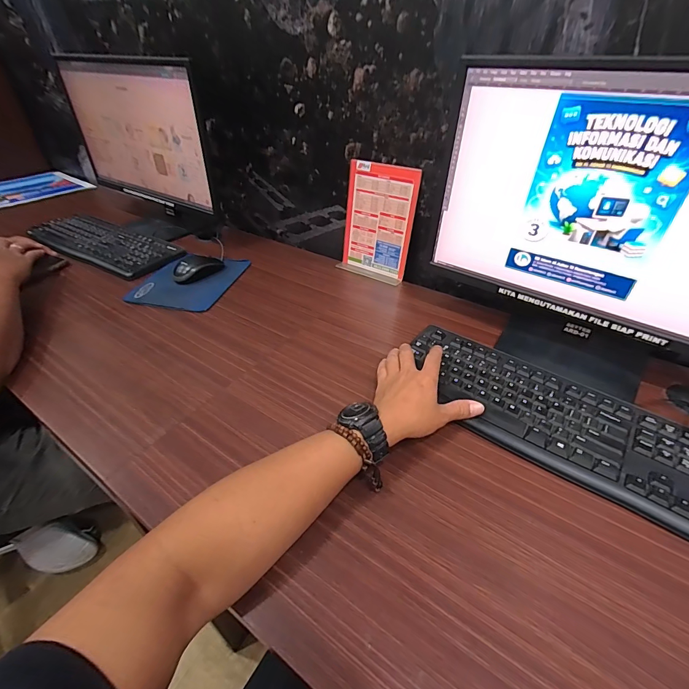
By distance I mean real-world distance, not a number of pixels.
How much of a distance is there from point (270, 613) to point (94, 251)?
86.2cm

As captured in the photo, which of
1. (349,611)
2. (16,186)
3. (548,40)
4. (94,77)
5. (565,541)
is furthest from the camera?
(16,186)

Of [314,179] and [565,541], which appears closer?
[565,541]

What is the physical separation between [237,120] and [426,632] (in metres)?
0.968

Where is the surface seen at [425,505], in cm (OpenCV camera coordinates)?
(8.4, 16.8, 37.3)

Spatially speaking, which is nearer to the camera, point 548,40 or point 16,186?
point 548,40

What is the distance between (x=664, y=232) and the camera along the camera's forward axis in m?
0.412

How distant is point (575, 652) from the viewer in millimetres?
283

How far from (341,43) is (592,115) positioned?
0.435 meters

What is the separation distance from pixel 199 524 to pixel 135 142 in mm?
933

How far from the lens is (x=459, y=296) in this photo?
0.730 metres

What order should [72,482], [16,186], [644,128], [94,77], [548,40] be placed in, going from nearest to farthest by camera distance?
[644,128] < [548,40] < [72,482] < [94,77] < [16,186]

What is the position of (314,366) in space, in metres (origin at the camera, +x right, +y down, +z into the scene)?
(-0.047, 0.033, 0.540)

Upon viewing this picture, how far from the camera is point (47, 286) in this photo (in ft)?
2.423

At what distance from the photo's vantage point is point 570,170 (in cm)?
43.8

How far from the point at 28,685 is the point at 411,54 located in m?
0.785

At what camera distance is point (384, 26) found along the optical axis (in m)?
0.559

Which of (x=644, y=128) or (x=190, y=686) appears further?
(x=190, y=686)

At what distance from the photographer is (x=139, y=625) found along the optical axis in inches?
8.96

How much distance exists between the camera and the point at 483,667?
0.275 m

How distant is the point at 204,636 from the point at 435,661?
0.867 meters

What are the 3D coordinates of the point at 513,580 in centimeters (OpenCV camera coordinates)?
(15.1, 21.3, 32.2)

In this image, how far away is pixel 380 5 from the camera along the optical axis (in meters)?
0.548
